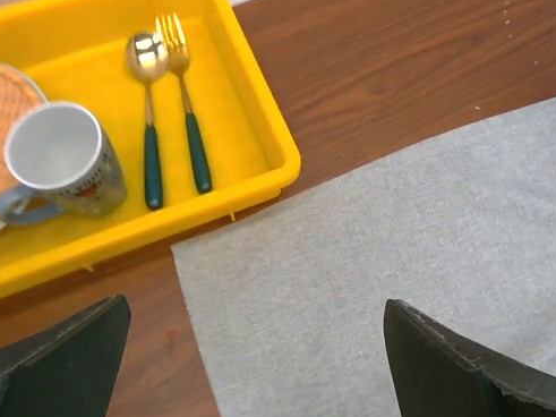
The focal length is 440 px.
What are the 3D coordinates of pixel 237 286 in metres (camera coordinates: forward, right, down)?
(0.364, -0.034, 0.065)

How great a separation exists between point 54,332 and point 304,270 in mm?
275

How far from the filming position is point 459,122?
0.425 m

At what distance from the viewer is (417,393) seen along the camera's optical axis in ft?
0.364

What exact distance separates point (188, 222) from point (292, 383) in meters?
0.151

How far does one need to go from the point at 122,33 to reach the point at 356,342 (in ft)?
1.207

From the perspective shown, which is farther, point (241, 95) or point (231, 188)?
point (241, 95)

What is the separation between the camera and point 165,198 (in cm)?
39.1

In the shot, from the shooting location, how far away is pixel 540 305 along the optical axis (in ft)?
1.175

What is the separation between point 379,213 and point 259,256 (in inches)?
4.42

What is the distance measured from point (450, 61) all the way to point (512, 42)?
7.2cm

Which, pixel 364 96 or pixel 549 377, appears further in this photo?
pixel 364 96

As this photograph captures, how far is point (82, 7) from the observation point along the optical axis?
0.411 metres

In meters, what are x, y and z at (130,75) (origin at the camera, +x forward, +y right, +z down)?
(0.438, -0.144, -0.129)

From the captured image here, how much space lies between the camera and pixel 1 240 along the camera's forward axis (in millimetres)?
376

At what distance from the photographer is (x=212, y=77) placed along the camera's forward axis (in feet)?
1.439

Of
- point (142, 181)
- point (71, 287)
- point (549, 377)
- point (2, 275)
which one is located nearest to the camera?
point (549, 377)

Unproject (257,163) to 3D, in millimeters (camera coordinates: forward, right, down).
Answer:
(404, -19, -40)

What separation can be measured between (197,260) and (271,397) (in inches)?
4.97

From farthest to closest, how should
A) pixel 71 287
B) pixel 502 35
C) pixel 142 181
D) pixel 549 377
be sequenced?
1. pixel 502 35
2. pixel 142 181
3. pixel 71 287
4. pixel 549 377

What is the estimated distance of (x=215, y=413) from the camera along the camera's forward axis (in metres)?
0.327

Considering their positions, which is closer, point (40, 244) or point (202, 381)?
point (202, 381)

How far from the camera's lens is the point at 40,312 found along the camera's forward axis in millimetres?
355
